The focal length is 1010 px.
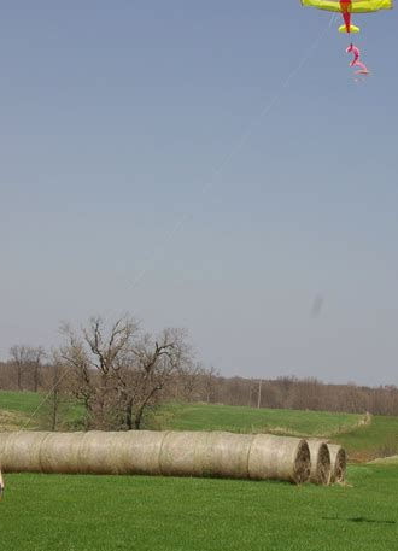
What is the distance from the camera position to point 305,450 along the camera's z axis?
29.9 meters

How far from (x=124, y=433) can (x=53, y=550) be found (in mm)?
17524

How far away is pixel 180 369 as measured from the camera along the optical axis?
242ft

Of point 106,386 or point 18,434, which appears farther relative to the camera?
point 106,386

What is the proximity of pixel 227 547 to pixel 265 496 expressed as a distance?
31.4ft

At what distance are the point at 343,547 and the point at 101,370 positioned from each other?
58.6 meters

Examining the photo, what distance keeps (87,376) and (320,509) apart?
52.8 metres

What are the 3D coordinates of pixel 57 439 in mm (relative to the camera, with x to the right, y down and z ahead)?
(-4444, 5148, 31554)

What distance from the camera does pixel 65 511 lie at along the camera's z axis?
63.9ft

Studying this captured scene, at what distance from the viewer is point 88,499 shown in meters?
22.2

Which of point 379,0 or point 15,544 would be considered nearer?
point 15,544

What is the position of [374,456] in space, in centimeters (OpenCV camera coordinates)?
(1250, 1290, 7234)

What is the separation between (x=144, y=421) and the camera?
7562 centimetres

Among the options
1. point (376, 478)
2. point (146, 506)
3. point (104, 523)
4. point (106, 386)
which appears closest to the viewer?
point (104, 523)

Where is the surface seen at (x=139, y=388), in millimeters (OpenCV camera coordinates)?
(-4308, 8186, 72752)

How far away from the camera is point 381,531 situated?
711 inches

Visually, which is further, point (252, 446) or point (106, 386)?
point (106, 386)

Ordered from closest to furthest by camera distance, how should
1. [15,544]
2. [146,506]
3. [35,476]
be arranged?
[15,544]
[146,506]
[35,476]

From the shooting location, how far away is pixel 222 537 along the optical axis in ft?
53.2

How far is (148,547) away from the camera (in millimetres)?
14572

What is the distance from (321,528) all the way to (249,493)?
698 cm

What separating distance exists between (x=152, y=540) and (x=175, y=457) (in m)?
14.8

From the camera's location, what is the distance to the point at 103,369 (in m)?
73.2
